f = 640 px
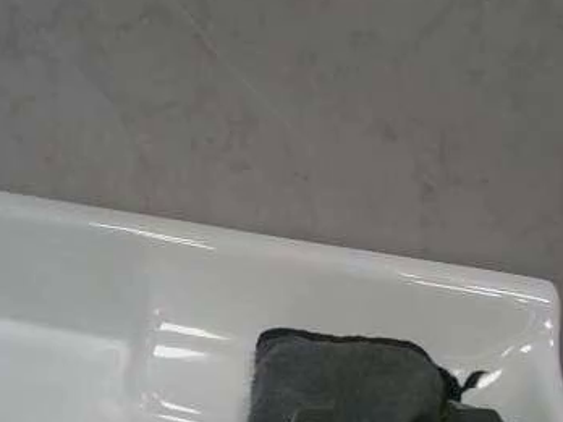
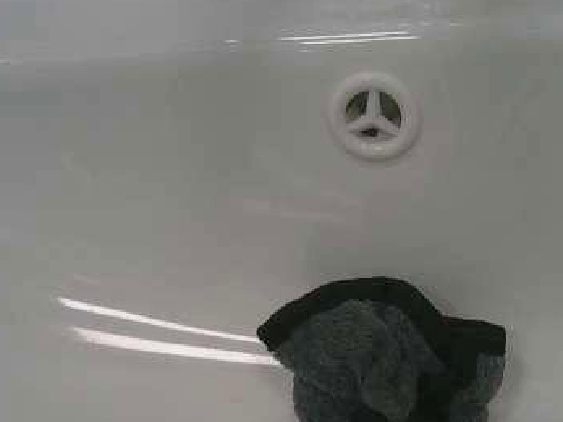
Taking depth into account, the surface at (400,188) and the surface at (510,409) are 0.08 m apart.
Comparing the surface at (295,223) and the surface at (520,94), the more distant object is the surface at (295,223).
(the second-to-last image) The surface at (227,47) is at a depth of 0.32 m.
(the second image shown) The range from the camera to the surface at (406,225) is 0.20 m.
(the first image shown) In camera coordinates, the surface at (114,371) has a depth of 0.33 m.
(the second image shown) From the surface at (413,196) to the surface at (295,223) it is 0.04 m.
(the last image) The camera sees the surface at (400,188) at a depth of 0.20 m.
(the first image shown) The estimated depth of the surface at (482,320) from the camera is 0.30 m.
